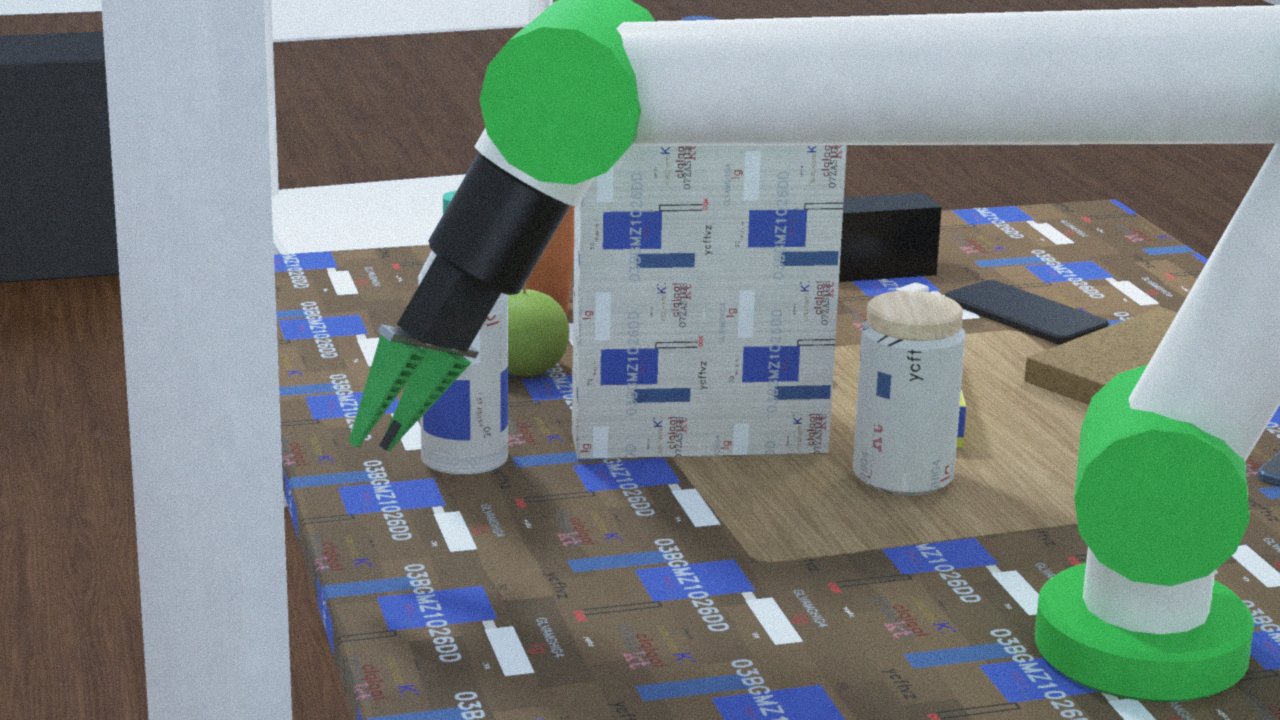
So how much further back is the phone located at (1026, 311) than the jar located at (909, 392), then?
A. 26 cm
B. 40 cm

B

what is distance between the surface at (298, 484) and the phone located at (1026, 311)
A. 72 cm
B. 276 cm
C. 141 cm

A

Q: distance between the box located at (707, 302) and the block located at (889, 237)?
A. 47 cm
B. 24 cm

A

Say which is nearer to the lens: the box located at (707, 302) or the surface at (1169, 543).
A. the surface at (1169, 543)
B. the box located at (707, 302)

A

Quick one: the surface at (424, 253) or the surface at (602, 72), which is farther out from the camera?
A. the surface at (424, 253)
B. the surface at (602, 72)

A

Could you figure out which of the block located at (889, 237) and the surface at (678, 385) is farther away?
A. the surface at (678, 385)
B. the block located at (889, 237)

B

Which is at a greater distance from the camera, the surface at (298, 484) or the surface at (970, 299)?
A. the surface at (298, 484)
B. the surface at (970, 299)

B

